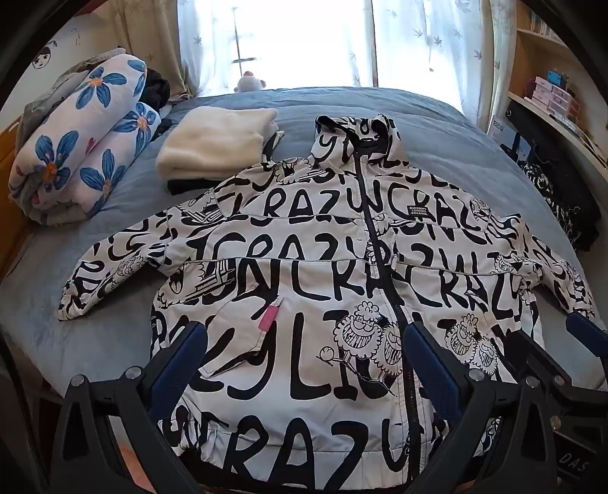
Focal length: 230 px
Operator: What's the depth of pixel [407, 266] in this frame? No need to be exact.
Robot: It's about 34 cm away.
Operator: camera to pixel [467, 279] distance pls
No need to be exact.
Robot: Depth: 31 cm.
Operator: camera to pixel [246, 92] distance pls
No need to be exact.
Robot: Roughly 99 cm from the viewpoint.
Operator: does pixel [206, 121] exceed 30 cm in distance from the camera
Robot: yes
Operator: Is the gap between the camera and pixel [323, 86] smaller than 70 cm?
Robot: no
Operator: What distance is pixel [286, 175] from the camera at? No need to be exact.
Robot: Around 49 cm.
